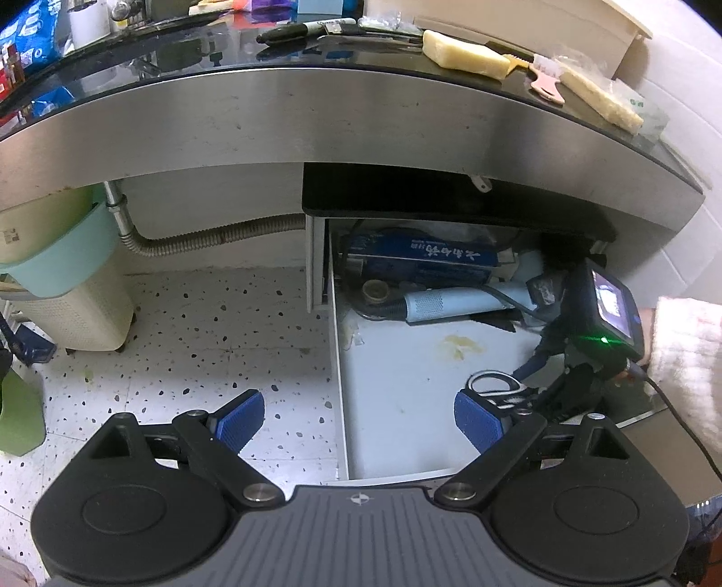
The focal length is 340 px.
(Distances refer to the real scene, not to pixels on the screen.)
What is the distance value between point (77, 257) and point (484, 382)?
69.6 cm

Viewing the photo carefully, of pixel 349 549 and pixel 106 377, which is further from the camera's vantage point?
pixel 106 377

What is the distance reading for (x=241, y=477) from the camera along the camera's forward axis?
2.54 inches

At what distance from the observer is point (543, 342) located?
0.34 meters

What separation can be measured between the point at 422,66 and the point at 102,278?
30.59 inches

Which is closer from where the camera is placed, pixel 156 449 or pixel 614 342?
pixel 156 449

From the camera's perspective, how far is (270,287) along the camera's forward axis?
97.6cm

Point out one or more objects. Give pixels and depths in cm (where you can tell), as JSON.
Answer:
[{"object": "scissors", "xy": [493, 384], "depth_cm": 40.3}, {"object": "white drawer", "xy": [396, 375], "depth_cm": 39.4}, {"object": "bin", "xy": [67, 290]}, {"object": "counter", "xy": [342, 112], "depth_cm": 17.6}]

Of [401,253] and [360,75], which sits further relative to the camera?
[401,253]

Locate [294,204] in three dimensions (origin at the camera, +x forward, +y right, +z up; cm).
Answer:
(72.0, -15.2, 25.0)

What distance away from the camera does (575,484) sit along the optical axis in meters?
0.06

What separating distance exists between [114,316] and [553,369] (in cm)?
94.7

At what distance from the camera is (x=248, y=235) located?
65.6 centimetres

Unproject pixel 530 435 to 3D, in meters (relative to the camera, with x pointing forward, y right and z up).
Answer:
(0.081, 0.047, -0.033)

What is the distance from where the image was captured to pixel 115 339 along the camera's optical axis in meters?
0.73

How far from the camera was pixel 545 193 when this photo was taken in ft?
1.34

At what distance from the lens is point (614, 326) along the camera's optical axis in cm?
20.7

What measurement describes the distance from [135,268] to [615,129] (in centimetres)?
119.2
